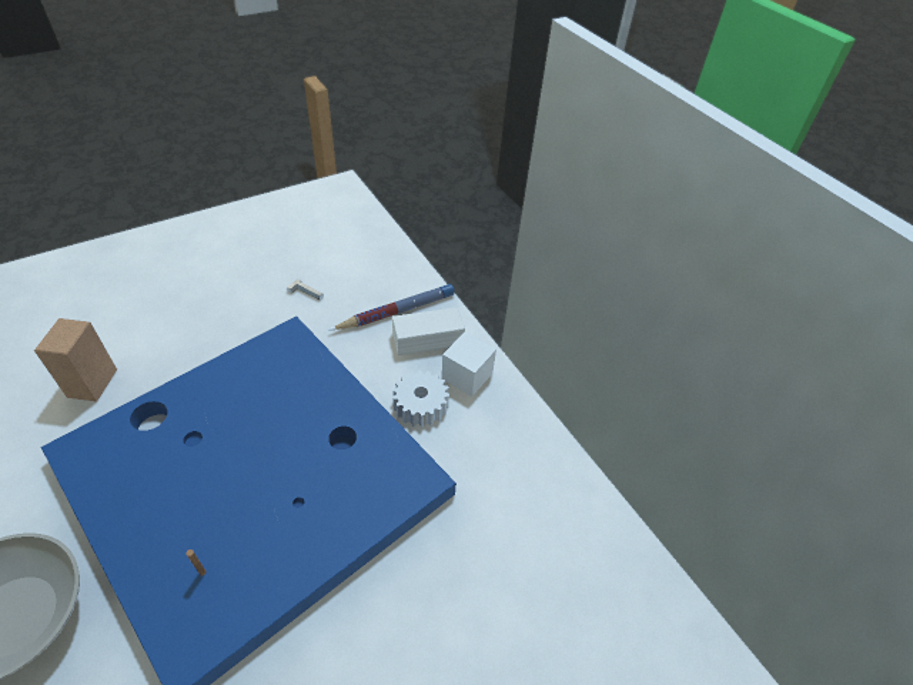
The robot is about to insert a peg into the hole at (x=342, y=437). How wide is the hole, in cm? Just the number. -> 2.1
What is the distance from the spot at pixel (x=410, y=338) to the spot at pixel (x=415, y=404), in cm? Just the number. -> 6.7
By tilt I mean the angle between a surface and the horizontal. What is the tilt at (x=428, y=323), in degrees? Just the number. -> 0
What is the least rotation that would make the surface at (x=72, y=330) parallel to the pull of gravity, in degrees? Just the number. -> 89
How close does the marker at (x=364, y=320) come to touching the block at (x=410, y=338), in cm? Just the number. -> 1.7
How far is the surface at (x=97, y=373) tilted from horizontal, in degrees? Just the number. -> 90
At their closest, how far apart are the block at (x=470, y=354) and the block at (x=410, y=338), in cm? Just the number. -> 1.2
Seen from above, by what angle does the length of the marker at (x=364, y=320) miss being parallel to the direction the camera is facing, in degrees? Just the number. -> 59
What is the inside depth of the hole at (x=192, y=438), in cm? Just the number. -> 0.5
